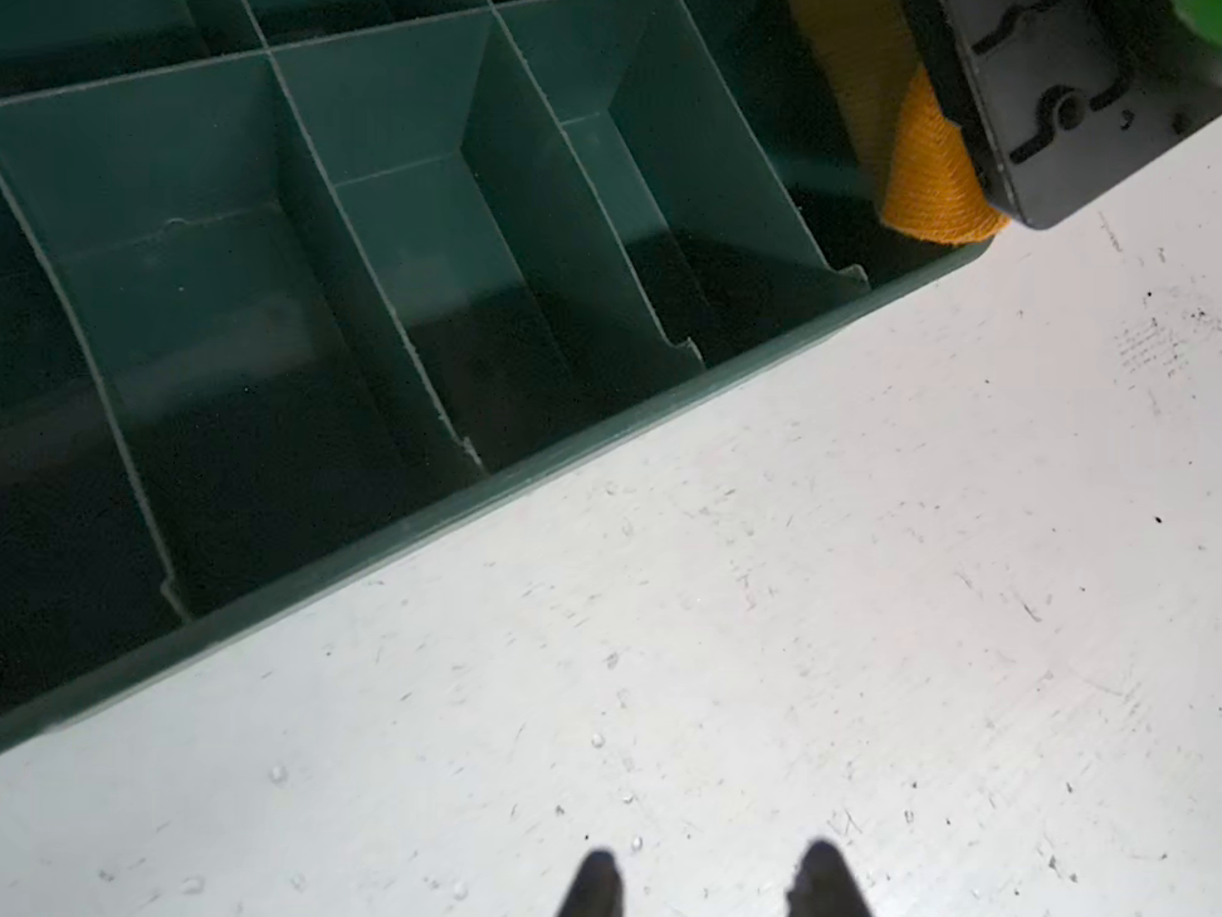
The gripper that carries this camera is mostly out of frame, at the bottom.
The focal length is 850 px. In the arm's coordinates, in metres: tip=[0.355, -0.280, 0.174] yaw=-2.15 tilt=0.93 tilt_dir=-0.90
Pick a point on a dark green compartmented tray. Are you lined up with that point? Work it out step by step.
Dark green compartmented tray: at (172, 122)
Going straight down, the gripper lands at: (472, 831)
Error right in the picture ≈ -0.094 m
Error up in the picture ≈ 0.149 m
Picture right, in the arm's axes = (cos(yaw), sin(yaw)) = (cos(-2.15), sin(-2.15)) = (-0.547, -0.837)
Picture up, in the arm's axes = (-sin(yaw), cos(yaw)) = (0.837, -0.547)
Move = error right × picture right + error up × picture up = -0.094 × (-0.547, -0.837) + 0.149 × (0.837, -0.547) = (0.176, -0.003) m
Goal = tip + move = (0.355, -0.280) + (0.176, -0.003) = (0.531, -0.283) m
Length of the move = √(0.176² + (-0.003)²) = 0.176 m
Lined up (within 0.02 m)? 0.176 ≥ 0.02, so no
